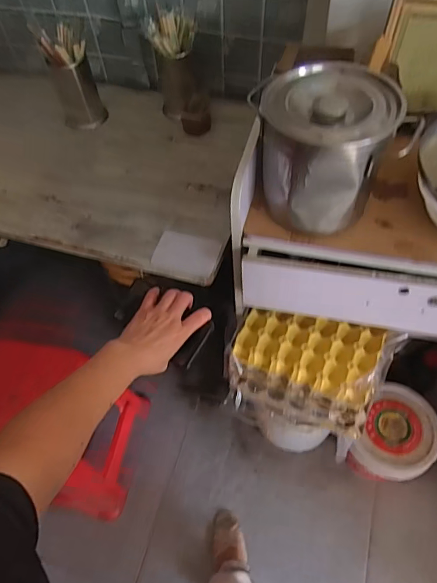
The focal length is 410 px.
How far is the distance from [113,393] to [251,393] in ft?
1.79

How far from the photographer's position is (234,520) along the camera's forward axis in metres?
1.19

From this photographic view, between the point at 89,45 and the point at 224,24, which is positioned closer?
the point at 224,24

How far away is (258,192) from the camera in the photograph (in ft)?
2.62

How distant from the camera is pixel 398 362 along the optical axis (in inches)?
51.46

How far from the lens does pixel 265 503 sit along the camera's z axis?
49.02 inches

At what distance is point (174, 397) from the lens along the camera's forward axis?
140.7cm

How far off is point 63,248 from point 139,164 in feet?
0.99

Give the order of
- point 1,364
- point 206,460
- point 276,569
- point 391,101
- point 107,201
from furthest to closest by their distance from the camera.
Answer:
point 206,460 → point 276,569 → point 1,364 → point 107,201 → point 391,101

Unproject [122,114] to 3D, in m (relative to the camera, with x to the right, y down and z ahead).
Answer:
(-0.264, -0.485, 1.138)

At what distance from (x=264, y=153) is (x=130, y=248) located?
1.087ft

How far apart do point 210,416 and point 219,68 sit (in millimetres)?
1045

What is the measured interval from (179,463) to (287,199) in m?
0.98

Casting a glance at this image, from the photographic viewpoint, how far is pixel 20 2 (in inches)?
44.58

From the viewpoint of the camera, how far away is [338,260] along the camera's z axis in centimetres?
72.6

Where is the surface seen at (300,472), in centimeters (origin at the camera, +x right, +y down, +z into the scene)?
(25.3, 55.6, 125.4)

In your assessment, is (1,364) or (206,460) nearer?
(1,364)

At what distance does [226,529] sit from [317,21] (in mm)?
1286

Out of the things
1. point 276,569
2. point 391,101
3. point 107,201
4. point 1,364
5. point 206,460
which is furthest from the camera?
point 206,460

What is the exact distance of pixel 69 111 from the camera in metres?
1.08

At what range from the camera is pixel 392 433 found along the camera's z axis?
3.612 feet

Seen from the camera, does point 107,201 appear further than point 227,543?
No

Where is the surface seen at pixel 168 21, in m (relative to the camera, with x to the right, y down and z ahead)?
(-0.116, -0.625, 0.964)
